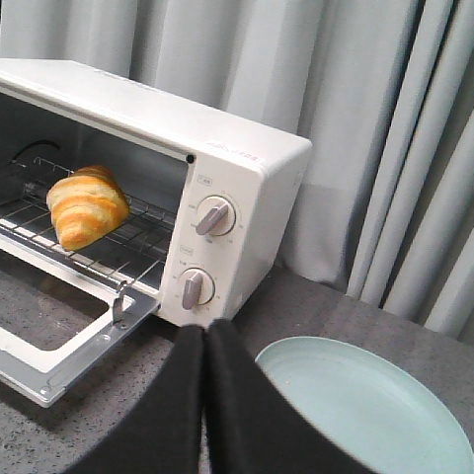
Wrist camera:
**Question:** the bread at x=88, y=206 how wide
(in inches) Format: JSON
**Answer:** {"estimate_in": 3.1}

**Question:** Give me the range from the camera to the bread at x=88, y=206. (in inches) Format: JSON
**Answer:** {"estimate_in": 19.3}

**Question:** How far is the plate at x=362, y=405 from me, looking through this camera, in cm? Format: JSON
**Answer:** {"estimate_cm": 48.2}

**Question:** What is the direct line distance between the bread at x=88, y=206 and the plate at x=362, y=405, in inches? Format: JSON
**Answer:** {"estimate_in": 13.3}

